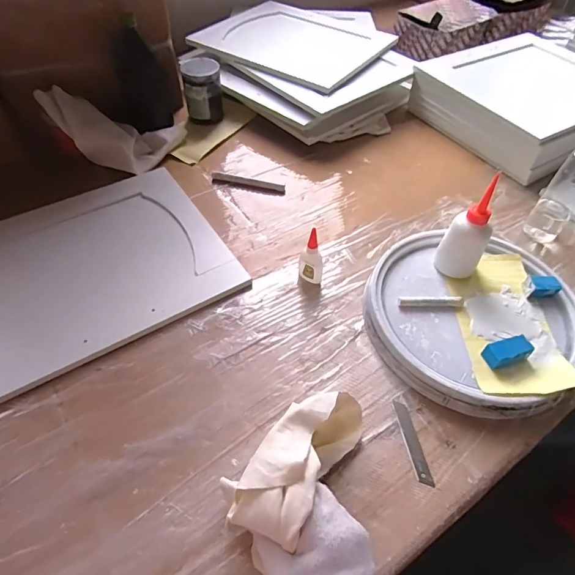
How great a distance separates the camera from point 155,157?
0.825 meters

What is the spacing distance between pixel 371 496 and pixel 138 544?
249mm

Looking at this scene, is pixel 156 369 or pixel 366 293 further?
pixel 366 293

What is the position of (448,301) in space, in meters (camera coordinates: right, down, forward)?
(0.230, 0.021, 0.591)

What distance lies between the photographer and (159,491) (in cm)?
45.4

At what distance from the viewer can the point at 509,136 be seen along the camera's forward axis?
0.913 m

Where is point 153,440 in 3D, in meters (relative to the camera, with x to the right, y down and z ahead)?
(-0.159, 0.182, 0.491)

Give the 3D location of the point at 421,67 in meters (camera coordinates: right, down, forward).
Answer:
(0.298, -0.490, 0.922)

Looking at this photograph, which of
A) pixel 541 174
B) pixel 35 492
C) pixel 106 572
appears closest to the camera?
pixel 106 572

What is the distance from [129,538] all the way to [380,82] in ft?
3.014

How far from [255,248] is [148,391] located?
285 mm

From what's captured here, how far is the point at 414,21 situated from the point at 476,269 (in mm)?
795

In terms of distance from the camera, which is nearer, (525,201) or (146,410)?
(146,410)

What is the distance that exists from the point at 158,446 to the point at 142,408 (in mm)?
53

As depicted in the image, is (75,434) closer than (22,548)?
No

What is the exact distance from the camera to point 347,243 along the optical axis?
2.308 feet

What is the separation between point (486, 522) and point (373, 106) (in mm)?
1130

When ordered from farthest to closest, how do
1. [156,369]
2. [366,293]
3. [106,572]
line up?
[366,293], [156,369], [106,572]

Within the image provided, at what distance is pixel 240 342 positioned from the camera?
578 millimetres

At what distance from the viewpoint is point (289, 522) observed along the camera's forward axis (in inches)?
14.04

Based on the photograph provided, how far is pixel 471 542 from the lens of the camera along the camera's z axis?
1.137 metres

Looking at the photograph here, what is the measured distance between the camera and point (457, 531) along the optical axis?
1154 millimetres

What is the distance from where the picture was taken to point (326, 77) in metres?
0.923
